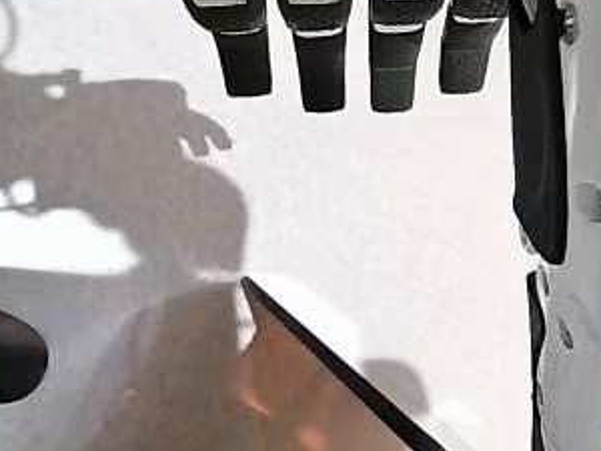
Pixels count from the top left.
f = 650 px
How far off is the spot at pixel x=87, y=119 from whoever took this picture (inches)?
Answer: 20.5
How far from the camera would you say the spot at pixel x=63, y=63 is (inches)?
Answer: 20.2
How far from the spot at pixel x=87, y=119 is the spot at pixel x=121, y=319 (inches)?
Answer: 6.3
So how far away from us is the spot at pixel x=37, y=391 in this picture (inches)?
Answer: 19.9
Give me the depth of the spot at pixel x=503, y=177. (in inches)
Answer: 26.8
